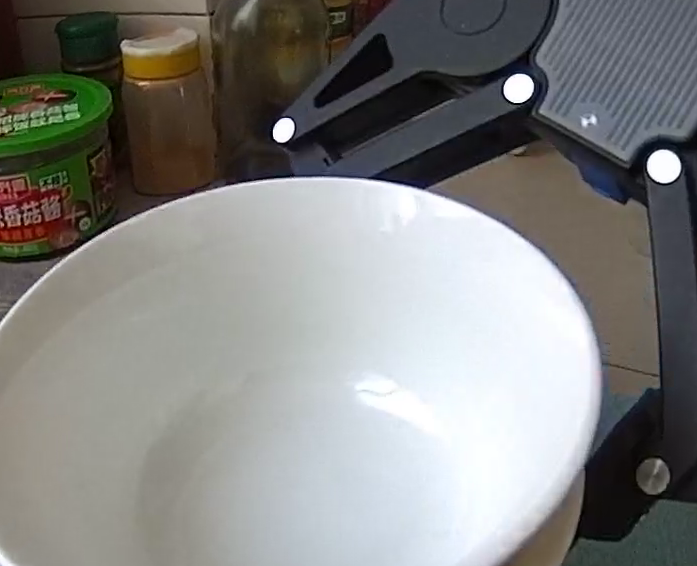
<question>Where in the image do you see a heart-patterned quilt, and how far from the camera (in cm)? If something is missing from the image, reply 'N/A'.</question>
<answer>N/A</answer>
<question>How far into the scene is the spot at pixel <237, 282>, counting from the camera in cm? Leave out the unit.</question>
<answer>16.0</answer>
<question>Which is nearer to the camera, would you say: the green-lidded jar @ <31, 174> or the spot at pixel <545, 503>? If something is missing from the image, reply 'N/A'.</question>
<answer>spot at pixel <545, 503></answer>
